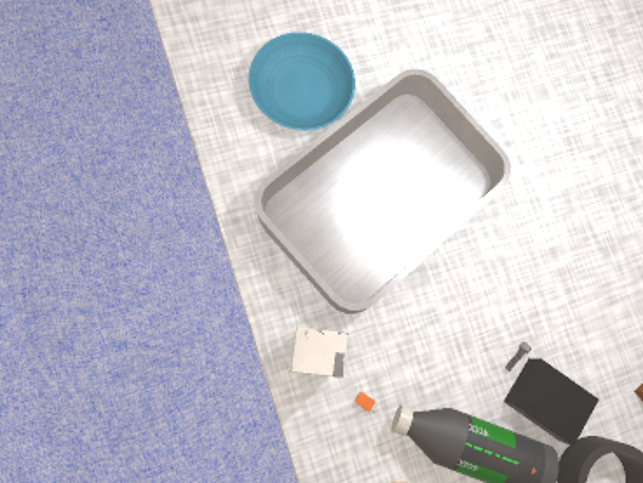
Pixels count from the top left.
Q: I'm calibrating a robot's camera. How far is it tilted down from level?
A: ~78°
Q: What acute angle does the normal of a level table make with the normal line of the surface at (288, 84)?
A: ~0°
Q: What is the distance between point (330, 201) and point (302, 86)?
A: ~149 mm
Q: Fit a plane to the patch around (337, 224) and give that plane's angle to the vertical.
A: ~90°
